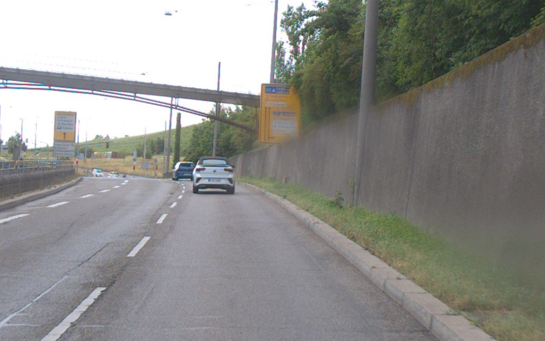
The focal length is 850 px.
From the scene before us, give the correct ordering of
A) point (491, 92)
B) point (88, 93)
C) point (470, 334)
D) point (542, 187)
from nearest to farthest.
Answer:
point (470, 334), point (542, 187), point (491, 92), point (88, 93)

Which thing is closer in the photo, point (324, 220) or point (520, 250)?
point (520, 250)

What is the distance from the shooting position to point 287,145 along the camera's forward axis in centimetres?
4433

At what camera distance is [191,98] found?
71744 millimetres

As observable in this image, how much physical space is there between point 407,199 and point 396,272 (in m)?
6.01

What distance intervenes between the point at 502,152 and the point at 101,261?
5.71 metres

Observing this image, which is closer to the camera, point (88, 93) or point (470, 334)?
point (470, 334)

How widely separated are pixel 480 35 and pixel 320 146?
1429cm

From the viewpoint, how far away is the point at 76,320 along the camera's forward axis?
7.94 meters

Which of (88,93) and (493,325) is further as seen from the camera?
(88,93)

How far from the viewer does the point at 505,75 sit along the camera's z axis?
37.1ft

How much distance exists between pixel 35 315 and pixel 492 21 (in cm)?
1148

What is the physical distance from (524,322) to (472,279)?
2610 mm

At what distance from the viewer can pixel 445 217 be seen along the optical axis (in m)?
13.3

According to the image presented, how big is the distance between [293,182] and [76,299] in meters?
28.0

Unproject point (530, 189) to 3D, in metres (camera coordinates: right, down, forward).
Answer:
(2.98, 0.21, 9.89)

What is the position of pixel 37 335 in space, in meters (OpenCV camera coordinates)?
(-1.98, 1.33, 7.21)

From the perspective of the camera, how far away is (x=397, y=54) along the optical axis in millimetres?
25098

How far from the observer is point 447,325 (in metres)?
7.37

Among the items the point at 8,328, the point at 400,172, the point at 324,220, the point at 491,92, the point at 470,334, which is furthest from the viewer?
the point at 324,220

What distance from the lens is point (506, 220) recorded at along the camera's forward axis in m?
10.6

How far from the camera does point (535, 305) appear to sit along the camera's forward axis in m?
7.69

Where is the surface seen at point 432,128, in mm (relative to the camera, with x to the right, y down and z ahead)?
(2803, -703, 15010)
